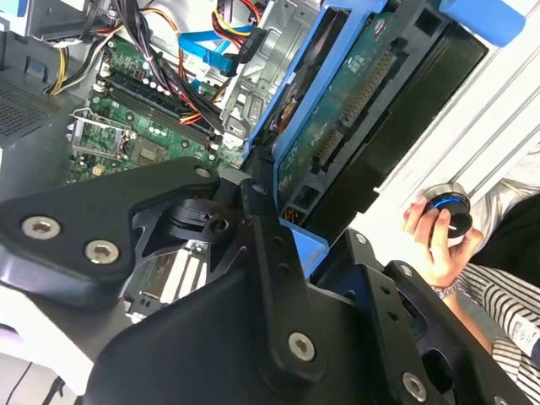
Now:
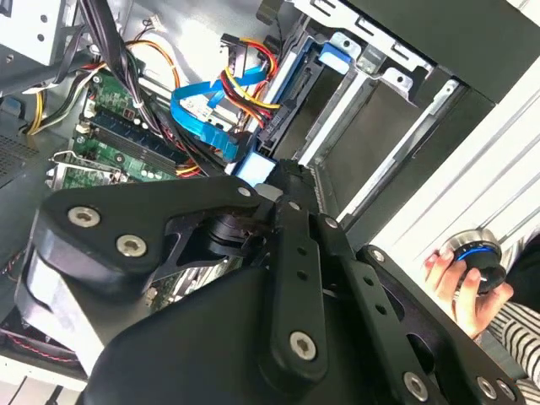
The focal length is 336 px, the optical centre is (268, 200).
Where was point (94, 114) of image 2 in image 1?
[109, 74]
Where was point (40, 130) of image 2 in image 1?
[61, 90]
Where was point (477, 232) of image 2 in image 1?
[448, 185]
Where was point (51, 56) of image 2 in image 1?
[83, 6]
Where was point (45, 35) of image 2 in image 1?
out of view
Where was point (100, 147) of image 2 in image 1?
[113, 106]
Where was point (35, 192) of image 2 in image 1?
[54, 147]
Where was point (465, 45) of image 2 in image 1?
out of view
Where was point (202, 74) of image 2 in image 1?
hidden
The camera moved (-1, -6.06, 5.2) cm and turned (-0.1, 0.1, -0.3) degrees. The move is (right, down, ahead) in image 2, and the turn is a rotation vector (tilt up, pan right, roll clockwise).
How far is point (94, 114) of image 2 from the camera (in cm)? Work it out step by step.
Match in image 1: (109, 74)
Lens distortion: small
Without the rotation = (109, 74) rotated by (0.1, -0.1, 0.3) degrees = (109, 72)
Disparity in y = 72 − 114 = -42 px
Pixels from centre = 72 − 200 = -128 px
Depth = (focal length × move down − pixels from centre × move ahead) / disparity = (336 × (-6.06) − (-128) × 5.2) / (-42) = (-2036.16 − (-665.6)) / (-42) = -1370.56 / (-42) = 32.6 cm
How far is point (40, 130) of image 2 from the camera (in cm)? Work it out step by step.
Match in image 1: (61, 90)
Lens distortion: small
Without the rotation = (61, 90) rotated by (0.1, -0.1, 0.3) degrees = (61, 88)
Disparity in y = 88 − 130 = -42 px
Pixels from centre = 88 − 200 = -112 px
Depth = (focal length × move down − pixels from centre × move ahead) / disparity = (336 × (-6.06) − (-112) × 5.2) / (-42) = (-2036.16 − (-582.4)) / (-42) = -1453.76 / (-42) = 34.6 cm
